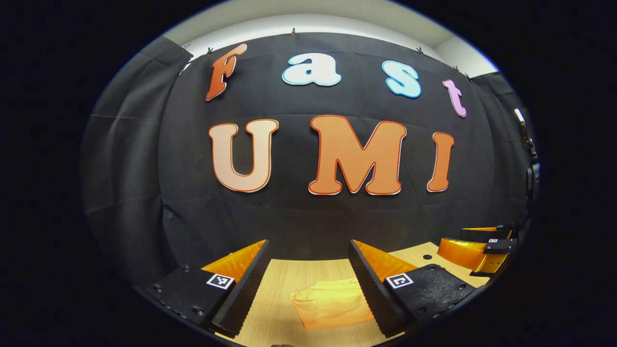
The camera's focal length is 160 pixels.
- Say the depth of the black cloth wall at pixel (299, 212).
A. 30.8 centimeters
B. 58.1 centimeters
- B
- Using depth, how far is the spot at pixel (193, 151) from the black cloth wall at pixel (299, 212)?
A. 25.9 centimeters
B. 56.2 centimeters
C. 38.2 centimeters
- B
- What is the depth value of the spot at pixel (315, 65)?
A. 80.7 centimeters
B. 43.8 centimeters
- B
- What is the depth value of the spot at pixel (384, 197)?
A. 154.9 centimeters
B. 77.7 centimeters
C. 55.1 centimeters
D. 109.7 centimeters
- C
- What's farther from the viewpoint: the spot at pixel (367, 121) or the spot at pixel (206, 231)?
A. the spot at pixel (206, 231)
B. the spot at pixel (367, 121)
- A
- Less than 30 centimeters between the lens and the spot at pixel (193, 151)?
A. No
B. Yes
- A
